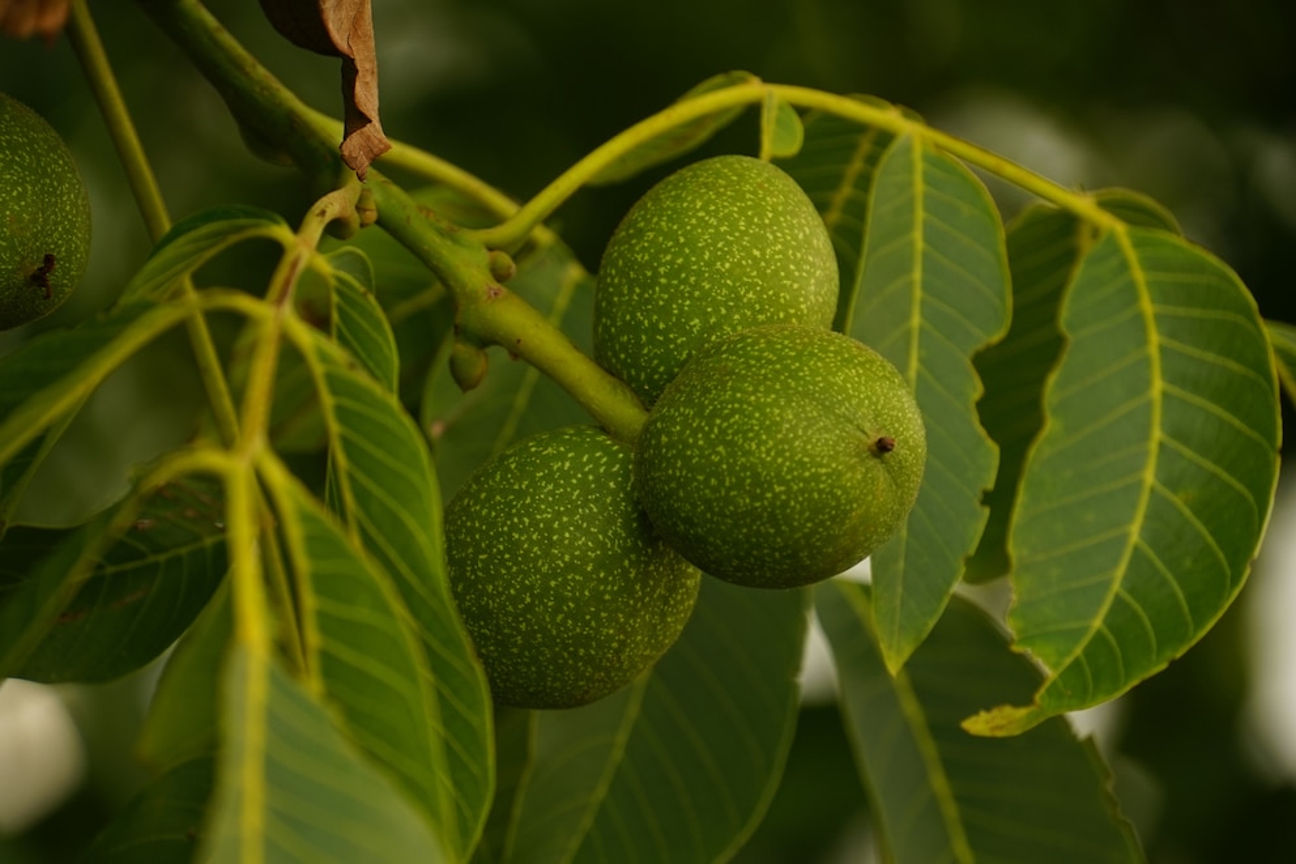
**Give me the range from the camera to the green leaf @ (932, 352).**
420 mm

**Depth of the green stem @ (504, 313) from the viewer?**
403 mm

**distance camera point (716, 524)**
369 mm

